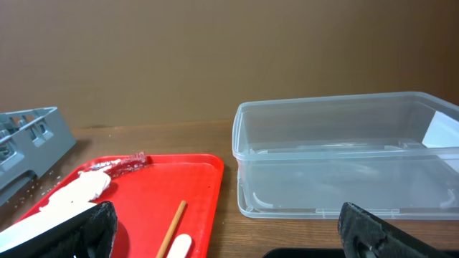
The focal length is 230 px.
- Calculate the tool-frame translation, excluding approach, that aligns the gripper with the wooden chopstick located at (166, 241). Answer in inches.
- Go 3.1 in left and 7.1 in down.
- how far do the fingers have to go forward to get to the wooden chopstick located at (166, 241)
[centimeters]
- 13.5 cm or so.
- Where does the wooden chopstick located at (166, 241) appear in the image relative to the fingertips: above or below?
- In the image, the wooden chopstick located at (166, 241) is below the fingertips.
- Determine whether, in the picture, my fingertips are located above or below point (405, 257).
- In the picture, the fingertips are above point (405, 257).
